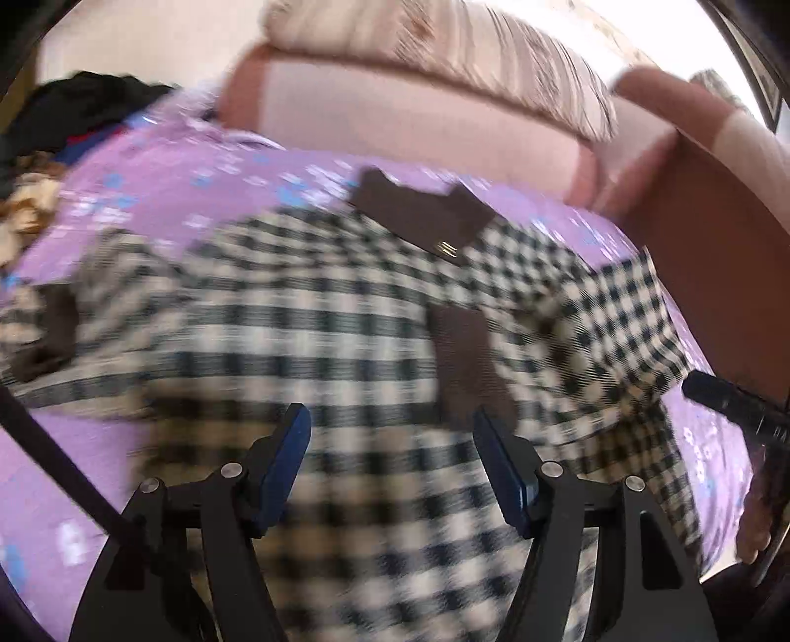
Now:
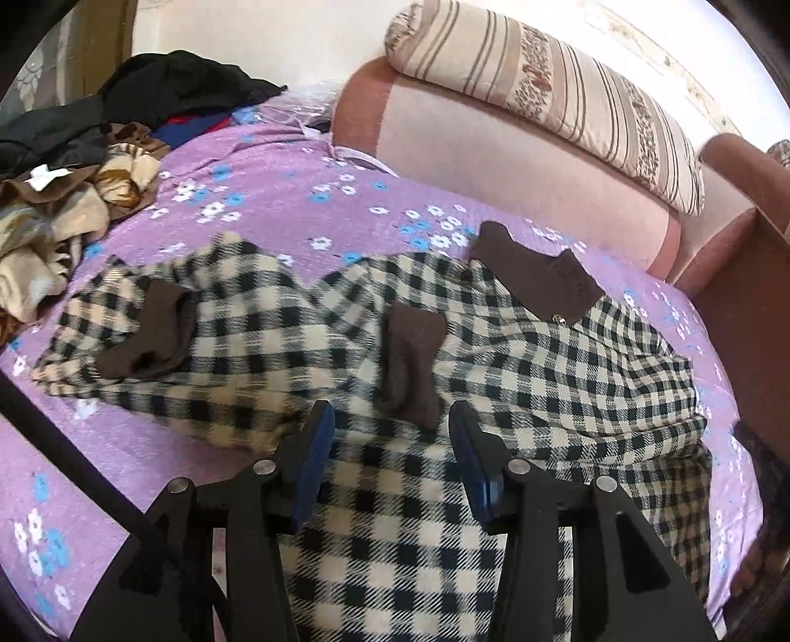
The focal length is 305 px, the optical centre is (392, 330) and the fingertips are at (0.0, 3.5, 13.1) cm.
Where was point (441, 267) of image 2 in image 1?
[311, 217]
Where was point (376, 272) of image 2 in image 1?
[237, 229]
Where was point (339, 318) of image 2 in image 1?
[209, 282]
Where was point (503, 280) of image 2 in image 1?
[380, 219]
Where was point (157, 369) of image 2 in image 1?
[49, 362]
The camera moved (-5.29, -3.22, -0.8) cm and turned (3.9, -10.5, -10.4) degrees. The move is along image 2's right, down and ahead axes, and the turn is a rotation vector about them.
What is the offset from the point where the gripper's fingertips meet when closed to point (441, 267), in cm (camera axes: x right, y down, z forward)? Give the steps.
Match in image 1: (311, 217)
Lens distortion: too large to triangulate
Depth ≈ 28.1 cm
Right of the camera = (x - centre x) · depth / focal length = (441 - 392) · 28.1 / 305 = 4.5 cm
Down from the camera = (y - centre y) · depth / focal length = (267 - 330) · 28.1 / 305 = -5.8 cm
From the fingertips = (right, down, depth) - fingertips = (4.5, -5.8, 28.1) - (0.0, 3.5, 13.1) = (4.5, -9.3, 15.0) cm
Between the fingers? no
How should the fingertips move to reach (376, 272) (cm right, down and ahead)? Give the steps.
Match in image 1: (237, 229)
Lens distortion: too large to triangulate
Depth ≈ 24.3 cm
Right of the camera = (x - centre x) · depth / focal length = (376 - 392) · 24.3 / 305 = -1.3 cm
Down from the camera = (y - centre y) · depth / focal length = (272 - 330) · 24.3 / 305 = -4.6 cm
From the fingertips = (right, down, depth) - fingertips = (-1.3, -4.6, 24.3) - (0.0, 3.5, 13.1) = (-1.3, -8.1, 11.2) cm
Between the fingers? no
